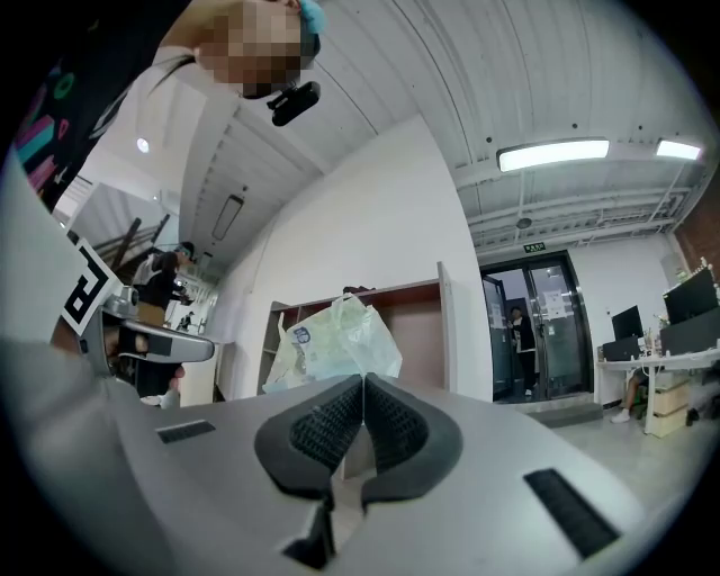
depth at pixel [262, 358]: 81.8 cm
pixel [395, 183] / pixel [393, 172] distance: 13.4 cm
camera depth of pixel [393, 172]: 91.8 cm
